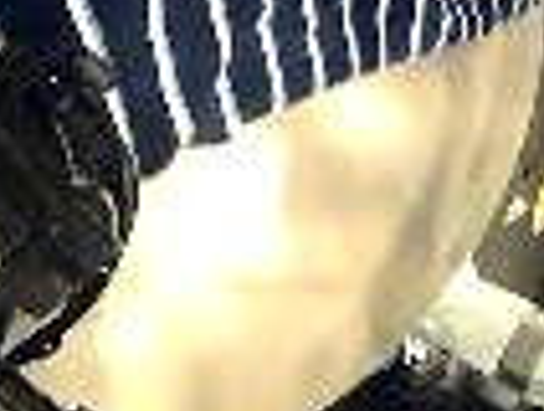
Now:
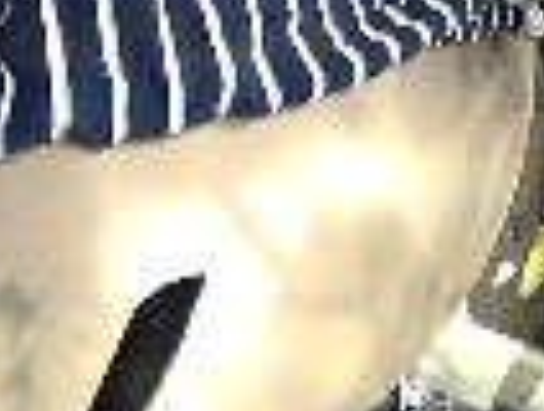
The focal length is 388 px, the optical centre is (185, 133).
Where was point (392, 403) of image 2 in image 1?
[397, 357]
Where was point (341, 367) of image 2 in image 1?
[344, 331]
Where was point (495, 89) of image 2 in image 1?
[501, 37]
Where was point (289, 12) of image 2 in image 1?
moved
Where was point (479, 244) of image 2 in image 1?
[486, 195]
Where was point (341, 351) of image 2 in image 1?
[344, 316]
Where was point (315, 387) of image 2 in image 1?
[311, 358]
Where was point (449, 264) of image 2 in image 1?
[455, 223]
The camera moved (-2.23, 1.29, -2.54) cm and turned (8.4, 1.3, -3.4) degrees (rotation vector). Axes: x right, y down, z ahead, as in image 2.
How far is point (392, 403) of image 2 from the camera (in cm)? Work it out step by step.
In image 1: (397, 357)
Lens distortion: too large to triangulate
Depth ~ 39.6 cm
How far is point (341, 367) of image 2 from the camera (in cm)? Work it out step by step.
In image 1: (344, 331)
Lens distortion: too large to triangulate
Depth ~ 26.3 cm
